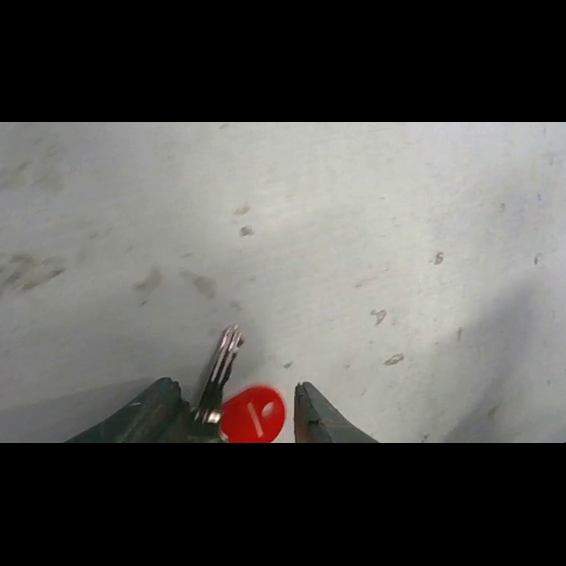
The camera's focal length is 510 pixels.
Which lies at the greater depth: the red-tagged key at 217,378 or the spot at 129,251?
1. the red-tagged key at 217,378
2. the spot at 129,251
1
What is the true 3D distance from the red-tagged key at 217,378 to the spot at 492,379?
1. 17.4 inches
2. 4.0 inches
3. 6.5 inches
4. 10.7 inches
3
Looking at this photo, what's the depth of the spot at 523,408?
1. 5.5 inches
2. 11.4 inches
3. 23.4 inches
2
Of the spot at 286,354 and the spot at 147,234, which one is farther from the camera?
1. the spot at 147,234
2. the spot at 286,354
2
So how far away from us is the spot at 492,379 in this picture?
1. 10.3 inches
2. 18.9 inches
1
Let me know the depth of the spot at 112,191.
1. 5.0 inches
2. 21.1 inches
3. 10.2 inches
1
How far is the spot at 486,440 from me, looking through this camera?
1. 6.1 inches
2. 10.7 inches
2
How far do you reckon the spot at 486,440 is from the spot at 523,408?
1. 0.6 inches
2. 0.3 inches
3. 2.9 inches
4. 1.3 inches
4
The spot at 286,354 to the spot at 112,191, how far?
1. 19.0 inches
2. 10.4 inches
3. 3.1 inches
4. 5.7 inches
3
